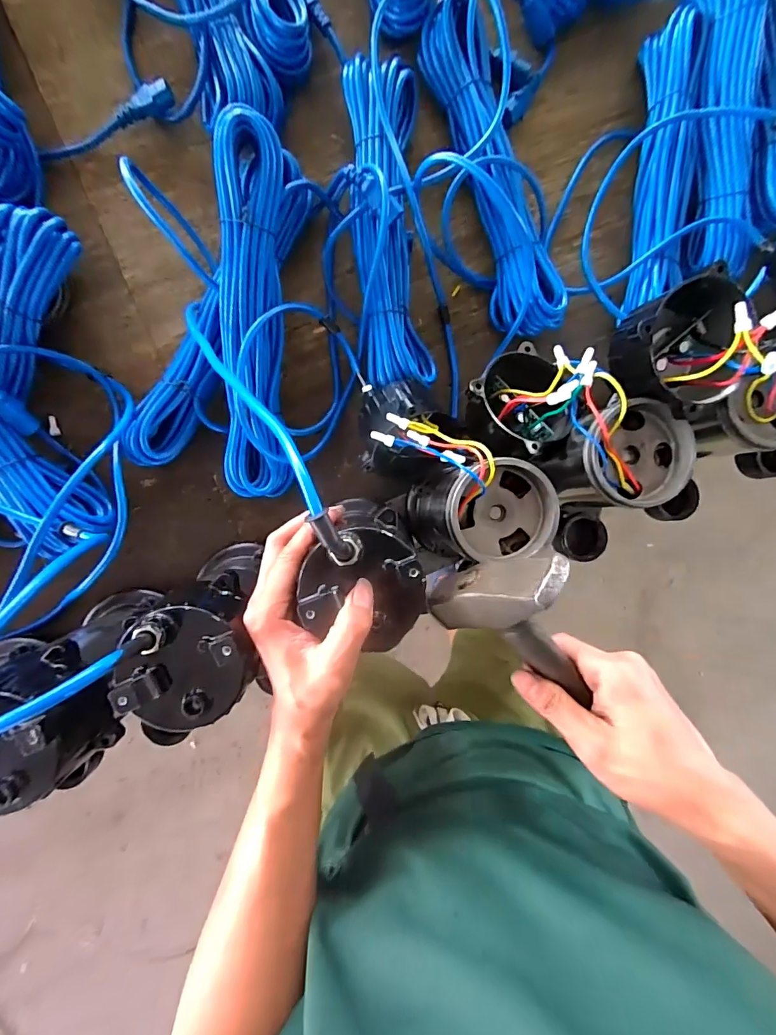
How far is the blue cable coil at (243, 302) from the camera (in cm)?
45.6
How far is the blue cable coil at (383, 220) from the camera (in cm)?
47.6
